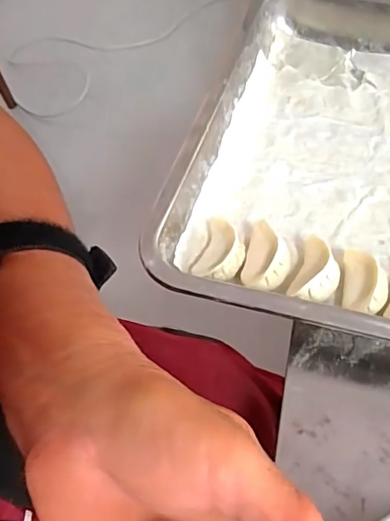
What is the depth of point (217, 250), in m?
0.332
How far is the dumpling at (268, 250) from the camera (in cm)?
34.0
